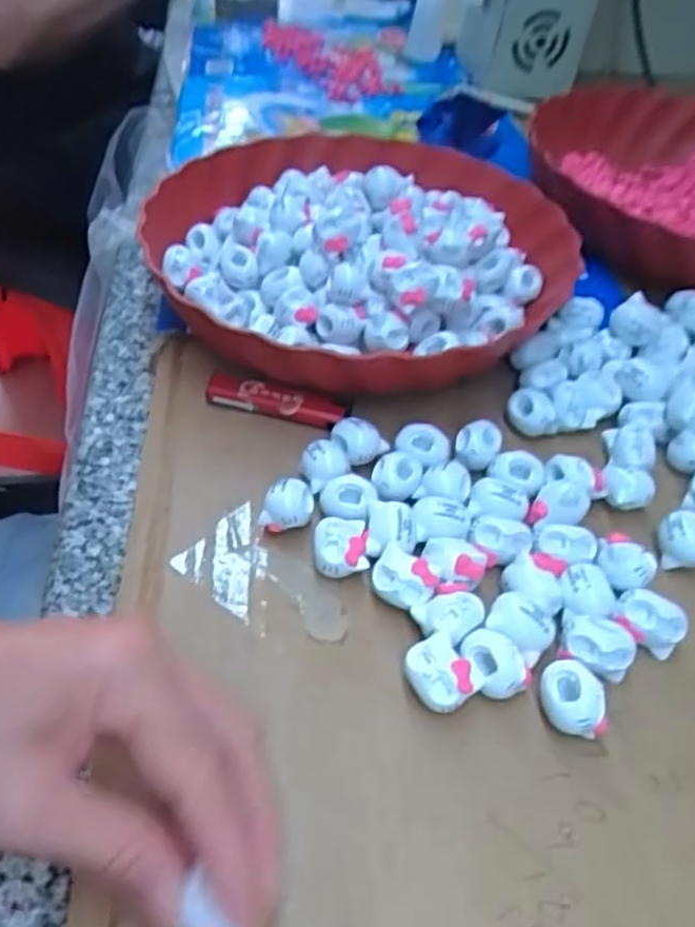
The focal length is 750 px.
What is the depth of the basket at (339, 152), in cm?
43.7
